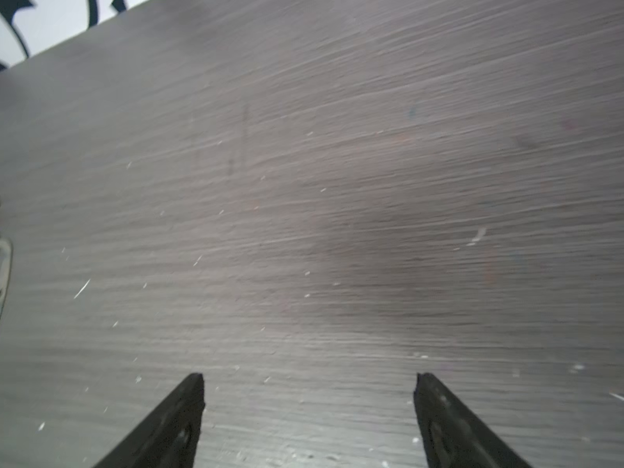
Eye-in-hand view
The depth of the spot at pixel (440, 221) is 6.4 inches.
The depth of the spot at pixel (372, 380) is 6.1 inches.
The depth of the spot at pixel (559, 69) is 6.4 inches.
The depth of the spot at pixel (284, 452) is 6.4 inches.
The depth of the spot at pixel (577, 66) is 6.3 inches.
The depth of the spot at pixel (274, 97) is 9.1 inches.
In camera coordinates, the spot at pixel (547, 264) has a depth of 5.6 inches.
